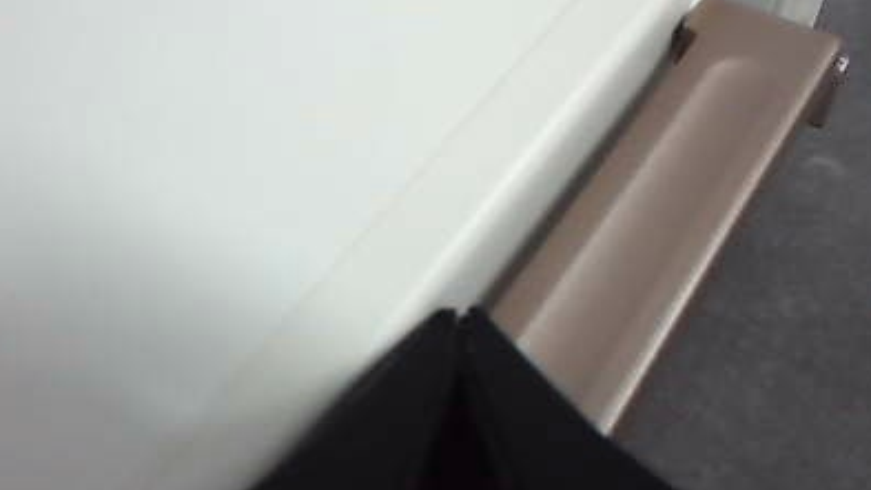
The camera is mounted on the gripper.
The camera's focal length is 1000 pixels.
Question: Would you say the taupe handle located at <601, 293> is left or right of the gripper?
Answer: right

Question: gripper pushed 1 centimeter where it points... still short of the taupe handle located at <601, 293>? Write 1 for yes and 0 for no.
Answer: 1

